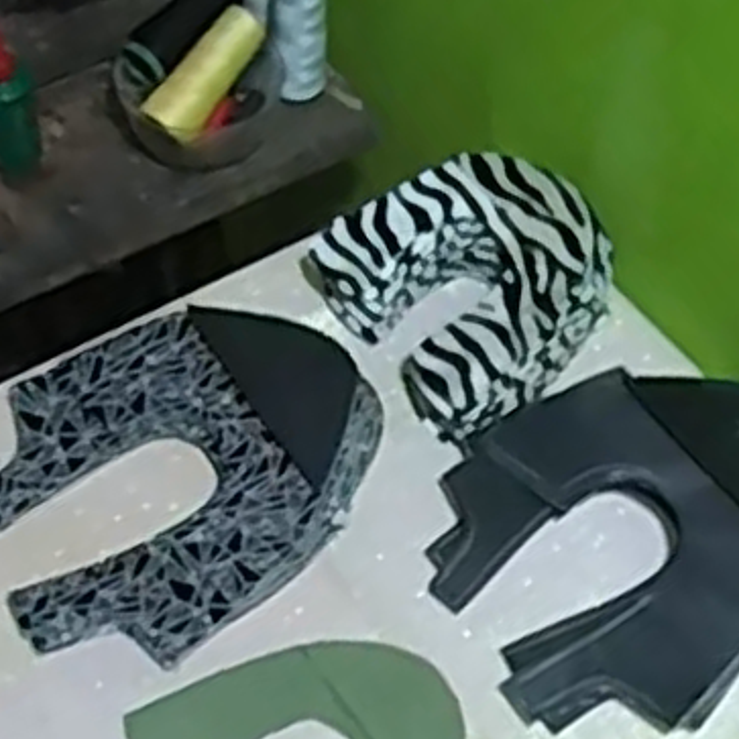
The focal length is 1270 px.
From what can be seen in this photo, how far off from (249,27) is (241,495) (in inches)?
14.72

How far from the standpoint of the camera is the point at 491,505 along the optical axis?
0.765 meters

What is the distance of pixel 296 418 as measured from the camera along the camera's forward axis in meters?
0.740

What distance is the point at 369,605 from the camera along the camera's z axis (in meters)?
0.726

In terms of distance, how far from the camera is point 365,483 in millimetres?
770

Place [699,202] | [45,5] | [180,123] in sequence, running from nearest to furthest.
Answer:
1. [699,202]
2. [180,123]
3. [45,5]

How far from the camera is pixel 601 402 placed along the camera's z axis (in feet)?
2.547

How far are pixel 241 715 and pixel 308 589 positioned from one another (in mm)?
81

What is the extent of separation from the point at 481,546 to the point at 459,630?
53 millimetres

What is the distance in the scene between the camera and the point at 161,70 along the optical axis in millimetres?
889

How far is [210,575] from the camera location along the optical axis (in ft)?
2.320

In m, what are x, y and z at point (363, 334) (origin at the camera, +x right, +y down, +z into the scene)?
(-0.005, -0.023, 0.839)

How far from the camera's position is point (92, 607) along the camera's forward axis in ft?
2.295

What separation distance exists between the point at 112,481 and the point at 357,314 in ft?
0.623

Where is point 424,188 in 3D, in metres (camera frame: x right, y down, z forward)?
(0.035, -0.119, 0.829)

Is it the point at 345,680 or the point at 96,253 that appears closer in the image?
the point at 345,680

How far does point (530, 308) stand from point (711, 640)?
22.1 centimetres

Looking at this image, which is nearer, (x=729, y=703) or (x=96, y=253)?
(x=729, y=703)

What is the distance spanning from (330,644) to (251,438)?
125 mm

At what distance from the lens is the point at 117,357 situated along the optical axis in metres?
0.762

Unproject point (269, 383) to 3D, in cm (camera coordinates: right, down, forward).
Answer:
(-6.0, 0.8, 75.1)

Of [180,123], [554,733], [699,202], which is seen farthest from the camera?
[180,123]

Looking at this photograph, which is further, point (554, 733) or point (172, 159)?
point (172, 159)
